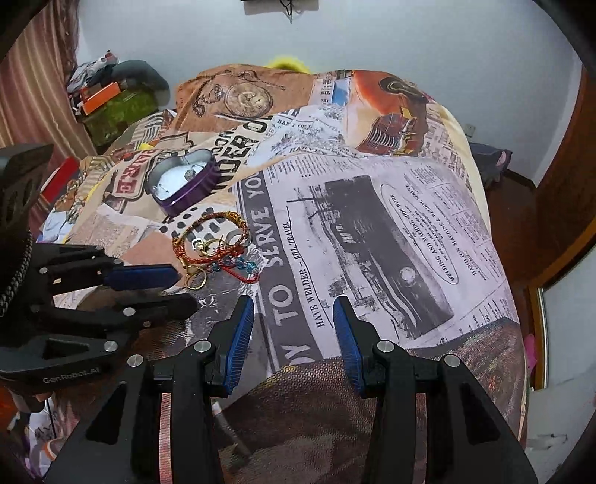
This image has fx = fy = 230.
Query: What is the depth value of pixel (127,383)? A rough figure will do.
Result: 5 cm
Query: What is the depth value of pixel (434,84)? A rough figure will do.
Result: 89 cm
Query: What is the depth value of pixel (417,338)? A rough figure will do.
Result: 13 cm
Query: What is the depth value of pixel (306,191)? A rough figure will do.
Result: 22 cm
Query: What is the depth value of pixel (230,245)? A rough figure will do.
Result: 18 cm
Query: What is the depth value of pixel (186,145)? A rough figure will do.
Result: 48 cm
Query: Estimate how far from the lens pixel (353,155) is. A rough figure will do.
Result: 28 cm
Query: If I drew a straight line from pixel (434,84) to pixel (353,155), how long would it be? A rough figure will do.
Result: 128 cm
